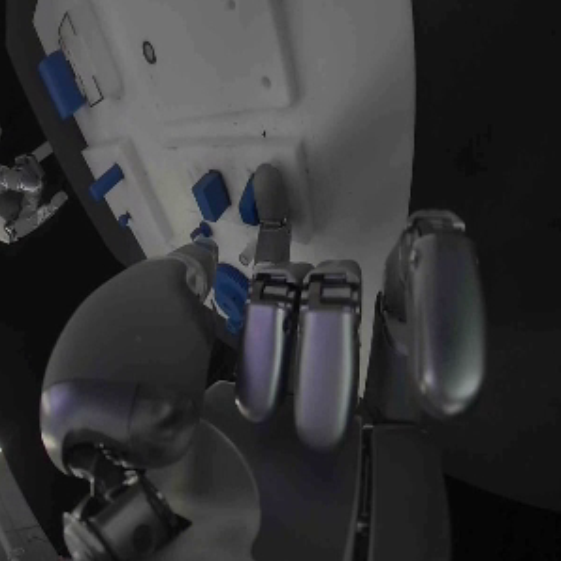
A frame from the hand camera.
How far is the surface at (279, 17) from where the picture was taken?
A. 8.2 cm
B. 5.4 cm
C. 3.6 cm
D. 2.3 cm
A
How far is the surface at (258, 147) from where the picture was taken?
A. 12.5 cm
B. 21.4 cm
A
How far is the surface at (251, 213) from where the picture was taken?
A. 13.4 cm
B. 7.3 cm
C. 24.5 cm
A
How far is the surface at (55, 57) from where the picture was taken?
A. 15.6 cm
B. 9.9 cm
C. 6.3 cm
A
How far is the surface at (290, 176) from where the picture was taken?
A. 40.1 cm
B. 71.3 cm
C. 12.6 cm
D. 22.5 cm
C
How far is the surface at (428, 157) from where the picture was taken?
A. 28.4 cm
B. 9.4 cm
C. 13.6 cm
D. 19.6 cm
B
What depth would a depth sensor at the camera report for the surface at (268, 134)?
A. 7.7 cm
B. 4.7 cm
C. 21.0 cm
D. 12.7 cm
D
